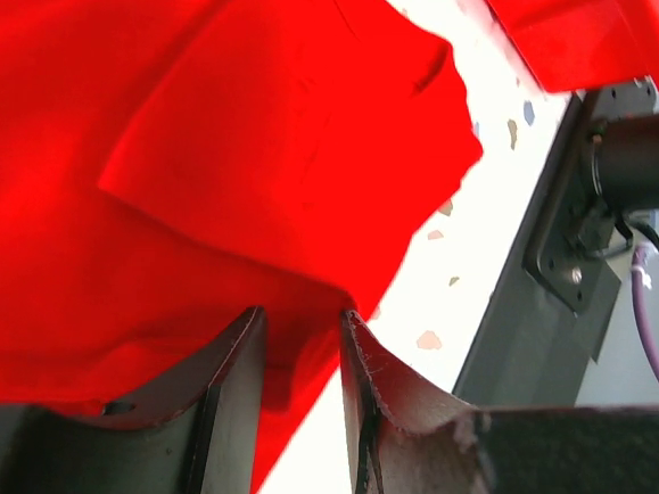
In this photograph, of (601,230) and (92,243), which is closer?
(92,243)

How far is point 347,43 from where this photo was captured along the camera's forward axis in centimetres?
19.3

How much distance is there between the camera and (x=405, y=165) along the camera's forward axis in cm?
20.6

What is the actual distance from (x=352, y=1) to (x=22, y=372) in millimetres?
189

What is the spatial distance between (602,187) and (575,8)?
11.8cm

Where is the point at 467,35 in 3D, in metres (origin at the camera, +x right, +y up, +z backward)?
(0.076, 0.117, -0.243)

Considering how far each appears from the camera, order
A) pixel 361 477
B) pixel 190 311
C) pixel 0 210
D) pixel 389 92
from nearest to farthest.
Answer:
pixel 361 477 < pixel 0 210 < pixel 190 311 < pixel 389 92

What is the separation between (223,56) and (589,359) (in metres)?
0.306

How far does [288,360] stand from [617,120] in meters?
0.268

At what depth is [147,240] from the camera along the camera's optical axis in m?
0.148

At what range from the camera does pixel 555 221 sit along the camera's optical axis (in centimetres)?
27.4

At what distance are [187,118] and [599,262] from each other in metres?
0.285

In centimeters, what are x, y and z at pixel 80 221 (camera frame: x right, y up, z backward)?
(-7.8, 0.8, -13.7)

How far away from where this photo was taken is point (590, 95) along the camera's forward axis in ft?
1.001

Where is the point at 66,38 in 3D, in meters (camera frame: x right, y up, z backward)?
(-0.081, 0.064, -0.133)

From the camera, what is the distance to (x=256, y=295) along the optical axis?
169 mm

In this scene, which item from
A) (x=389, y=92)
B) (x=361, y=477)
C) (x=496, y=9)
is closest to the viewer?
(x=361, y=477)

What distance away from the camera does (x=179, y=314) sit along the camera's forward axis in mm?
154

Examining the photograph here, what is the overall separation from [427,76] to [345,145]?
0.206 ft

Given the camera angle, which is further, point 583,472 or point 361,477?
point 361,477

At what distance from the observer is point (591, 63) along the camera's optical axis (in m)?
0.242

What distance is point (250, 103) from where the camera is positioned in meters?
0.166

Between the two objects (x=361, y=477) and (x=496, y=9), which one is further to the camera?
(x=496, y=9)
